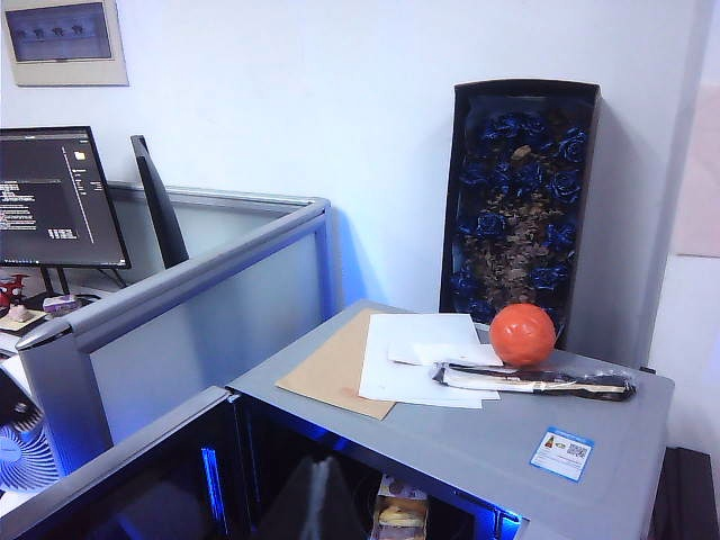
Input: Give me the range from the camera to the surface at (252, 345). Use m. Digits only.
Output: 0.893
Input: Give me the range from the camera to the surface at (26, 88). Use m. Digits only.
Output: 1.427
Input: Give me the range from the camera to the surface at (361, 257). Use m. Digits only.
Output: 1.122
Input: Give me the range from the camera to the surface at (21, 209). Use m. Digits only.
Output: 1.258
Input: Give me the range from the camera to the surface at (501, 88). Use m. Digits only.
Output: 0.808
Input: Give me the range from the camera to the surface at (141, 399). Use m. Digits only.
Output: 0.675
Input: I want to know how far the surface at (453, 64) is from the camera. Use m. Digits only.
Output: 0.908
